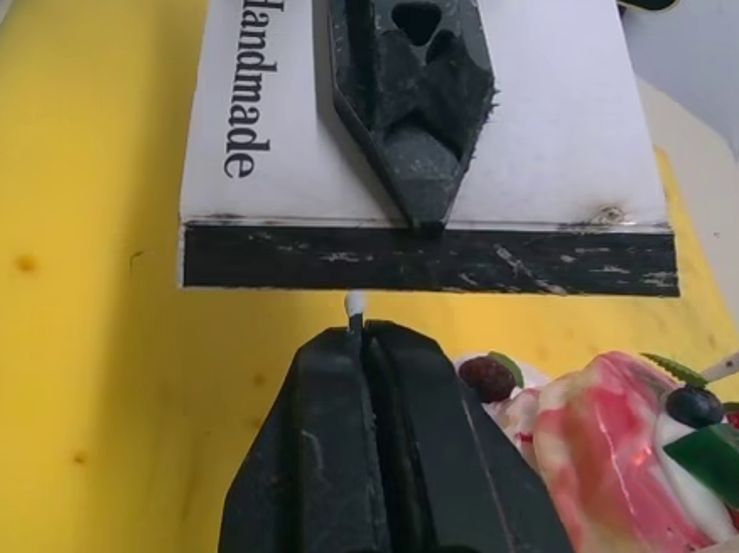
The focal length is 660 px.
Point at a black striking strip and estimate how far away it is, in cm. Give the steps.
Location: (569, 262)
Opposite edges: (185, 255), (675, 265)
Apparent size = sqrt((675 - 185)**2 + (265 - 255)**2) = 490 px
Real size ~ 8.2 cm
Depth = focal length * real size / apparent size = 660 * 8.2 / 490 = 11.0 cm
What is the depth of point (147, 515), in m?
0.167
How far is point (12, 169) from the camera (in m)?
0.202
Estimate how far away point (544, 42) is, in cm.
12.6
